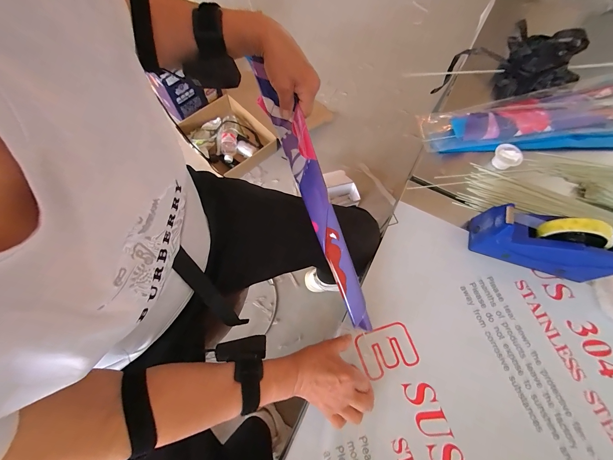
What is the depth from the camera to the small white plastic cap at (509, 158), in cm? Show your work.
Edges: (491, 159), (523, 159)
True size across the line of sight ≈ 6.9 cm
Size in the image = 523 - 491 = 32 px
Focal length ≈ 260 px
Distance from the camera = focal length · true size / size in the image = 260 · 6.9 / 32 = 56.1 cm
